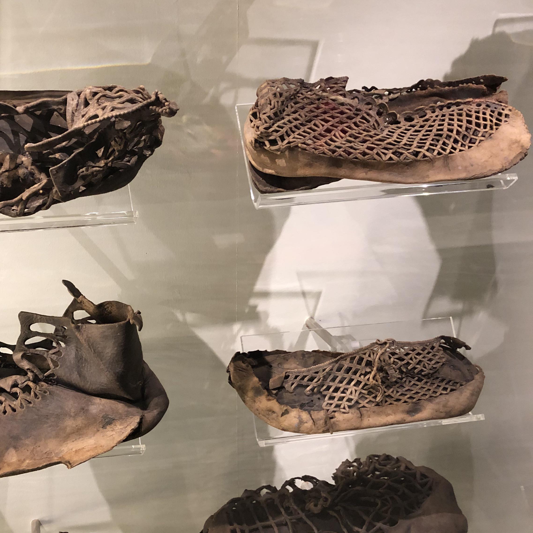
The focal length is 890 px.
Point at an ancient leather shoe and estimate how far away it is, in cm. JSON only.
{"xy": [15, 400], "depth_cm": 70.2}
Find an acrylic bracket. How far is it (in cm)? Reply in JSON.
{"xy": [363, 187], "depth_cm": 74.8}
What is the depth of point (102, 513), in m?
0.928
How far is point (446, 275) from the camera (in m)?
0.962
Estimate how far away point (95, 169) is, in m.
0.660
